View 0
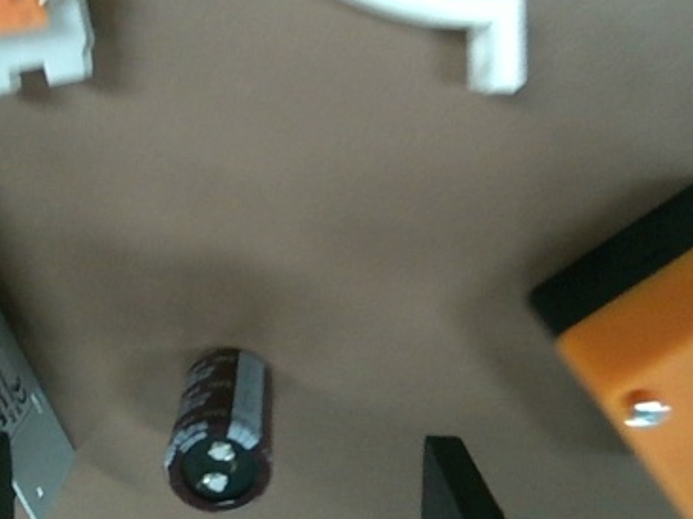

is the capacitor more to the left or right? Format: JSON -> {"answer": "left"}
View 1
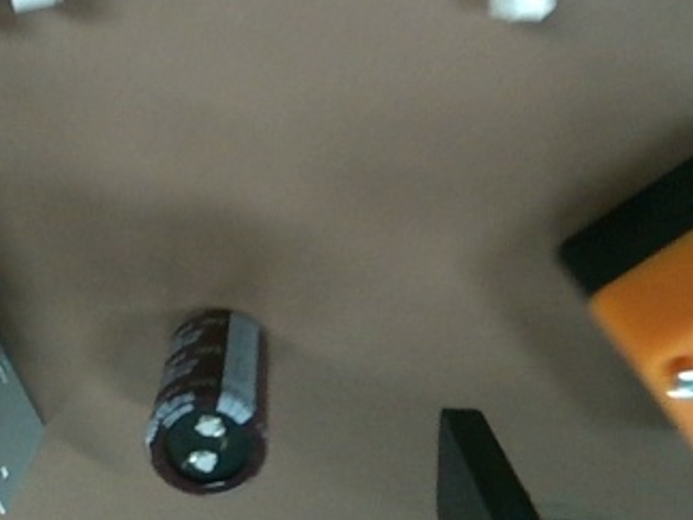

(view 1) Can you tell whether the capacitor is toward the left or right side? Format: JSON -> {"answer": "left"}
